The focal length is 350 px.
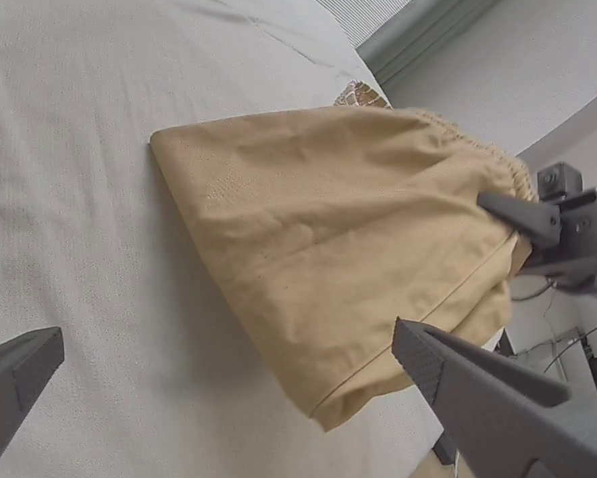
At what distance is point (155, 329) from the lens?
8.95 inches

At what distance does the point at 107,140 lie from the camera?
24.9 cm

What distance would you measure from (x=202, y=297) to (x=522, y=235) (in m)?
0.238

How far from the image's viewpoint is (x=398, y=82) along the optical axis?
1.959 m

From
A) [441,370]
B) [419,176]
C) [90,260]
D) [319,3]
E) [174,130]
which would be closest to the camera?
[441,370]

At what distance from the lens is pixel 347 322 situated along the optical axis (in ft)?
0.614

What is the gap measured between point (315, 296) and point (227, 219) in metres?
0.073

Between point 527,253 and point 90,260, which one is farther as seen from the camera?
point 527,253

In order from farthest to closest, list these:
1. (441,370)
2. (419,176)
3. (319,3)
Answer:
(319,3)
(419,176)
(441,370)

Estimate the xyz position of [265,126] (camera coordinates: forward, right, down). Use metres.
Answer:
(0.279, -0.026, -0.092)

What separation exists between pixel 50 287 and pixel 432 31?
6.801 ft

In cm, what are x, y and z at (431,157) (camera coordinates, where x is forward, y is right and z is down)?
(25.6, 10.1, -5.7)

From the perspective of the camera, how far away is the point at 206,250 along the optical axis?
0.739ft

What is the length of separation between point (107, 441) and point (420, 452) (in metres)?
0.381

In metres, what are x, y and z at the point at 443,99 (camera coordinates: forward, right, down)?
(1.879, 0.861, -0.755)

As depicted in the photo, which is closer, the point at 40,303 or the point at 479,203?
the point at 40,303

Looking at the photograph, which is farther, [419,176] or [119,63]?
[119,63]

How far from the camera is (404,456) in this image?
384 millimetres

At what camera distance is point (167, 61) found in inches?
13.68

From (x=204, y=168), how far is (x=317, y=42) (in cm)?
79.7

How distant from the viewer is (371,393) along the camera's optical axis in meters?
0.175

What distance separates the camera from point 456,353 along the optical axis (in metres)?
0.087

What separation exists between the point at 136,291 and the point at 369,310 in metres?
0.151
